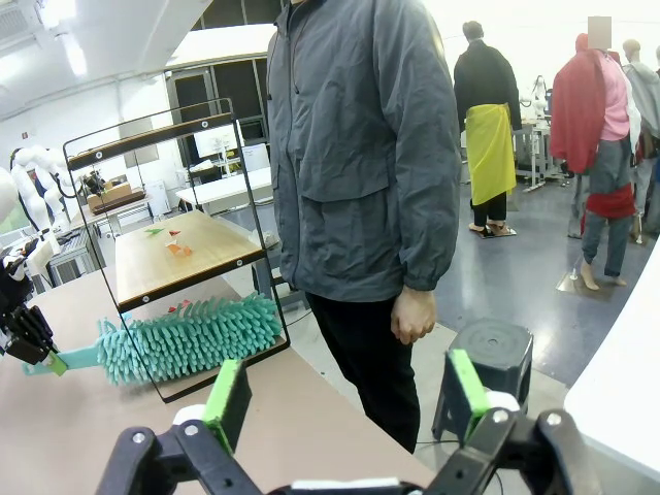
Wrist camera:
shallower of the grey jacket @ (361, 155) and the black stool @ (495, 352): grey jacket
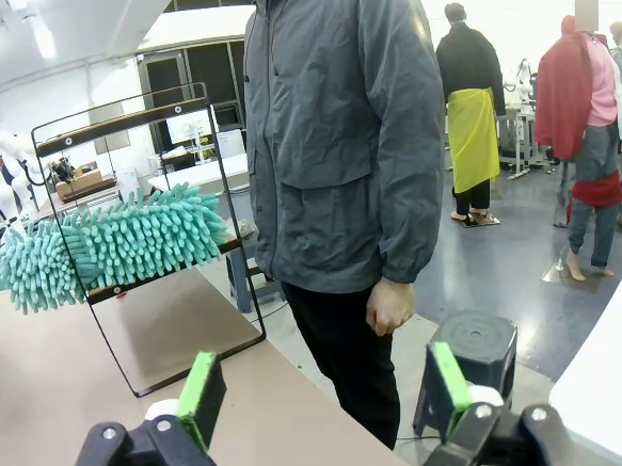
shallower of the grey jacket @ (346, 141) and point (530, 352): grey jacket @ (346, 141)
